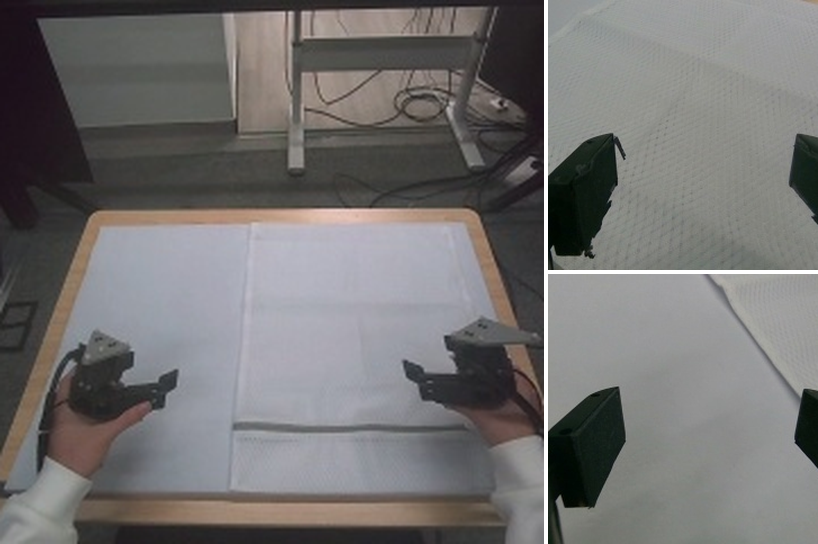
The image puts the smooth white table cover seen at 625,342 at a depth of 22 cm.
In the comparison between pixel 578,525 and pixel 600,358, the closer to the camera is pixel 578,525.
Comparing how far pixel 811,307 and pixel 644,514 are from the camera, the farther is pixel 811,307.
Of pixel 712,445 and pixel 573,491, the one in front from the camera's view is pixel 573,491.
